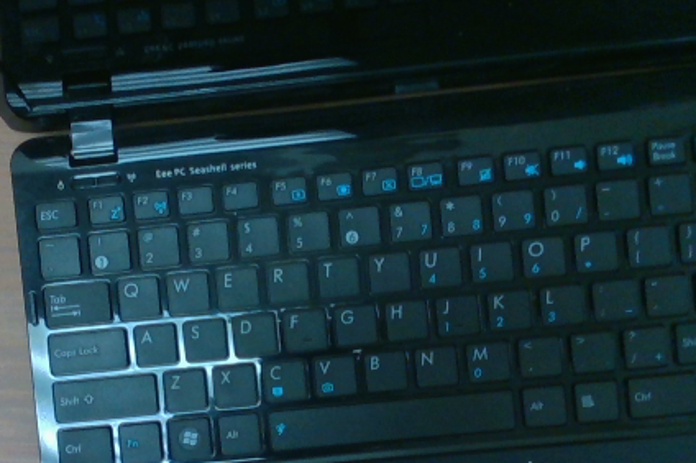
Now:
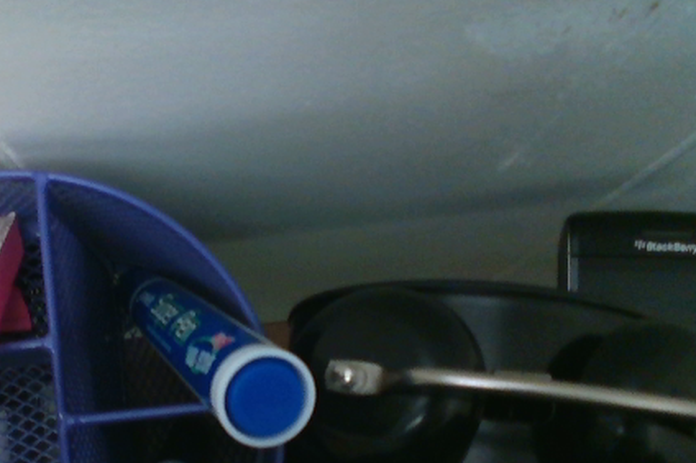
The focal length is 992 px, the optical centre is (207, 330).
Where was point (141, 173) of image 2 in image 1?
out of view
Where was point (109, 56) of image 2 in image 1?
out of view
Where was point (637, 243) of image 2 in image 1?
out of view
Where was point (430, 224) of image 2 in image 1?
out of view
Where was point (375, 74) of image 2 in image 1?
out of view
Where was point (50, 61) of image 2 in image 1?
out of view
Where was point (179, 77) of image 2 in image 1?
out of view
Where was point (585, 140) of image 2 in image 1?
out of view
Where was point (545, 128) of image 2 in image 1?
out of view
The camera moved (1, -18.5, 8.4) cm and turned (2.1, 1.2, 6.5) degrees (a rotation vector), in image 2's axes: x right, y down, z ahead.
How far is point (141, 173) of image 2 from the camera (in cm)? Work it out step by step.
Same point in image 1: out of view, so can't triangulate
Depth ≈ 23.9 cm
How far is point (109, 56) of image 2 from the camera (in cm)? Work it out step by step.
Same point in image 1: out of view, so can't triangulate
Depth ≈ 17.5 cm
